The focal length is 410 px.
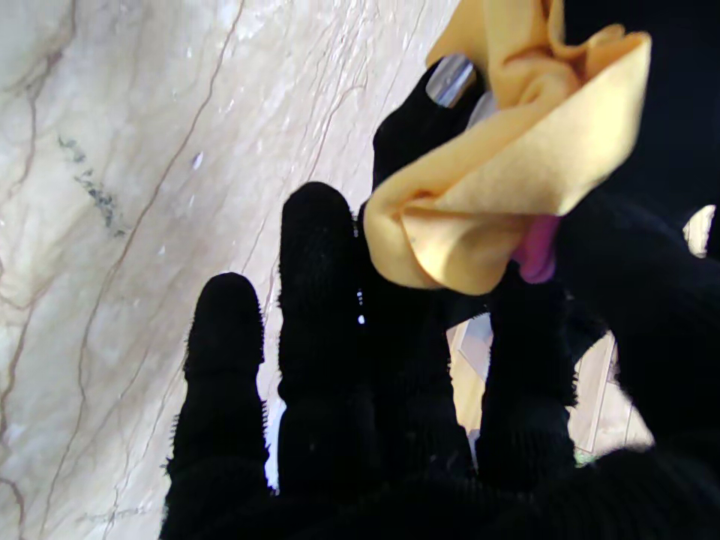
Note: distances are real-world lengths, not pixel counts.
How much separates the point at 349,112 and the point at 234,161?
141 millimetres

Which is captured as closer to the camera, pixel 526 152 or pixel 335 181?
pixel 526 152

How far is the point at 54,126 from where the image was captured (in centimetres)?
13.5

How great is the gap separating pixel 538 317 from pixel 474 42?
72mm

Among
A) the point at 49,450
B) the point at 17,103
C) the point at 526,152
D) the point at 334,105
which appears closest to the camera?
the point at 526,152

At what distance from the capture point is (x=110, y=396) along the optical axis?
8.03 inches

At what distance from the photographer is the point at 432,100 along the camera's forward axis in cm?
10.5

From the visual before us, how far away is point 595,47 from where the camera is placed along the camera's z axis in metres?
0.07

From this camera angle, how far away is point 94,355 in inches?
7.29

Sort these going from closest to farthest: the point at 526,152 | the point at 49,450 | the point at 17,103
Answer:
1. the point at 526,152
2. the point at 17,103
3. the point at 49,450

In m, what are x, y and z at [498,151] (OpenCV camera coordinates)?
(0.024, -0.020, 0.067)

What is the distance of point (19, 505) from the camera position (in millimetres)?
178

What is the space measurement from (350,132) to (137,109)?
0.21 meters

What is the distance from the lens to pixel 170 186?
18.9 centimetres

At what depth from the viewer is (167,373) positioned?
0.24 m

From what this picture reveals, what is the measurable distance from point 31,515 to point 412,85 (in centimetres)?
45.7

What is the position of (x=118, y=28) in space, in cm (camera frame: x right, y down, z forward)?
(-7.8, -7.9, 14.2)

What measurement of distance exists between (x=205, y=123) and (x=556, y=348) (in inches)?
6.85

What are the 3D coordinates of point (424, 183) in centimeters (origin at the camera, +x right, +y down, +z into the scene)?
(1.2, -1.6, 7.5)

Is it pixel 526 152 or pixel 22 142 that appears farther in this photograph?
pixel 22 142

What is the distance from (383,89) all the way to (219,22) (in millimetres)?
228

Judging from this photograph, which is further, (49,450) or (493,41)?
(49,450)

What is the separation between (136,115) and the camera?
0.16 meters
